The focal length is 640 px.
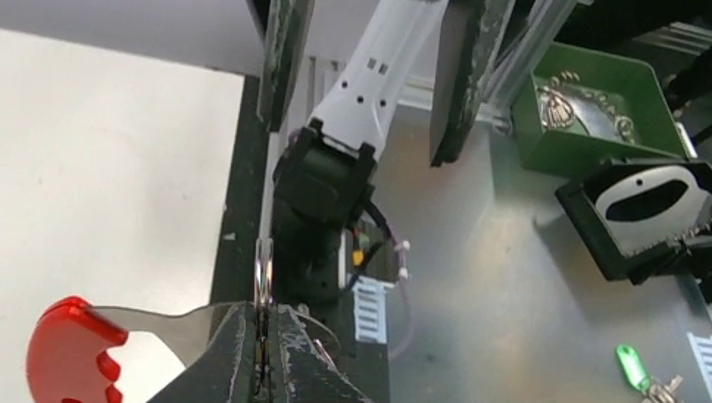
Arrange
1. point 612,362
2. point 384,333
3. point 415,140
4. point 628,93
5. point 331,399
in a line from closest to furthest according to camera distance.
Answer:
point 331,399 < point 384,333 < point 612,362 < point 415,140 < point 628,93

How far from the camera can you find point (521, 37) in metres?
0.816

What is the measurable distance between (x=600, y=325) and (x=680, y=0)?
5.051ft

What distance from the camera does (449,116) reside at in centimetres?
13.3

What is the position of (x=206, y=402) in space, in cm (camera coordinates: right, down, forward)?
(-2.0, 2.7, 8.4)

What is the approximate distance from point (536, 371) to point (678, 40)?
231.6 cm

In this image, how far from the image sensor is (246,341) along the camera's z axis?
112 millimetres

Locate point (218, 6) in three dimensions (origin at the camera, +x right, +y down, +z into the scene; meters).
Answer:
(-0.167, -0.234, 0.768)

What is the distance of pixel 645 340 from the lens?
27.13 inches

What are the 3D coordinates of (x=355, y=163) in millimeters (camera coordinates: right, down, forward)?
(-2, -30, 531)

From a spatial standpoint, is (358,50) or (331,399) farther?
(358,50)

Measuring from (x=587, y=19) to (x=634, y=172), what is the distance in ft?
5.384

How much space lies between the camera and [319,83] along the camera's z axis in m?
0.808

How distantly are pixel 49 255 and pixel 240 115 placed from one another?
0.910 ft

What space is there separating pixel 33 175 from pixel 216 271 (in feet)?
0.673

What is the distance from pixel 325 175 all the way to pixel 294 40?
39.6 cm

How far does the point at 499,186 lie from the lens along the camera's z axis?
0.778 metres

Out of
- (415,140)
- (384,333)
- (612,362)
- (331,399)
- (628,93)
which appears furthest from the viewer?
(628,93)

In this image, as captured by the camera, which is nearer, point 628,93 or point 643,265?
point 643,265

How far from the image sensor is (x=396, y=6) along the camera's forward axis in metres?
0.507

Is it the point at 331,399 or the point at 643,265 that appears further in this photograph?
the point at 643,265

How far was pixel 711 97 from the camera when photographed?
221.0 centimetres

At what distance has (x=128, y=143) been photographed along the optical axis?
0.653 metres
